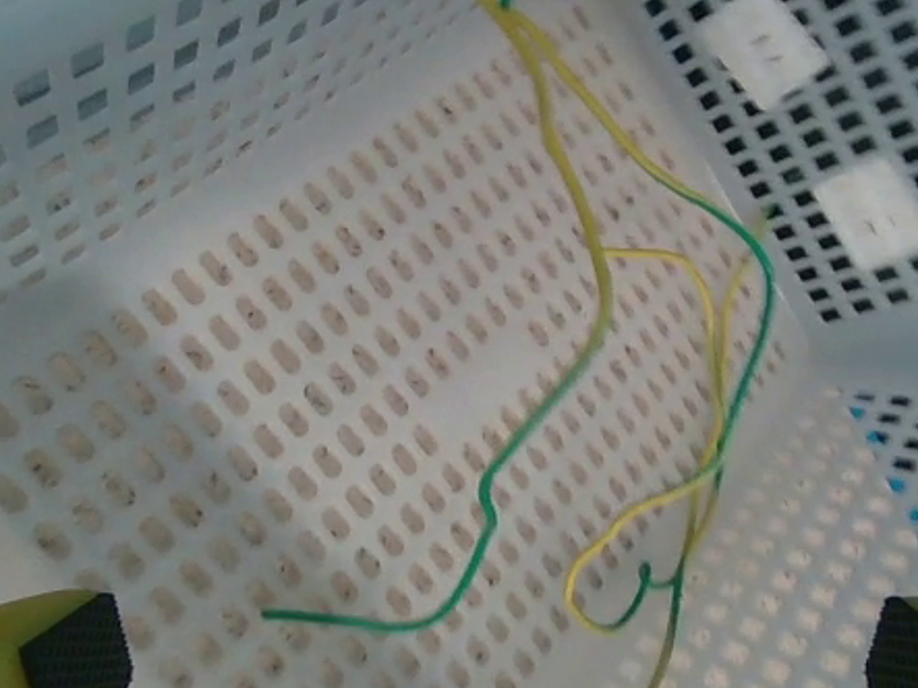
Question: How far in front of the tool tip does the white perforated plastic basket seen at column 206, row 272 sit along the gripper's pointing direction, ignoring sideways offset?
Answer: About 0.141 m.

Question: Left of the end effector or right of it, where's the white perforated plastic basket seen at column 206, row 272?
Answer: Left.

